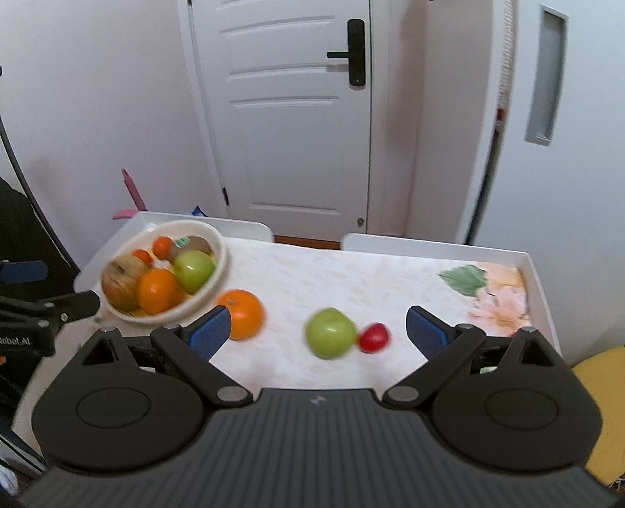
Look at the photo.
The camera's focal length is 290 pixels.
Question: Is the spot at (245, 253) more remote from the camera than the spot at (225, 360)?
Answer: yep

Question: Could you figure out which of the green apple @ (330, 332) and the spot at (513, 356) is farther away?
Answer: The green apple @ (330, 332) is the farther one.

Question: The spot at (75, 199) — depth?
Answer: 68.9 centimetres or so.

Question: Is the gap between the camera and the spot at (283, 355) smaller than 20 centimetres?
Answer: nope

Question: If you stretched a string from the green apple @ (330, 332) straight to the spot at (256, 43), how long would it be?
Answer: Around 118.2 centimetres, point to point.

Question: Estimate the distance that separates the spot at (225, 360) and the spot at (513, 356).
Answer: Roughly 29.5 centimetres in a straight line.

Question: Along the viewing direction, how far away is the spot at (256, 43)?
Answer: I'd say 98.9 centimetres.

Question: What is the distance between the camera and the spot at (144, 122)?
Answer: Maybe 93.7 centimetres.

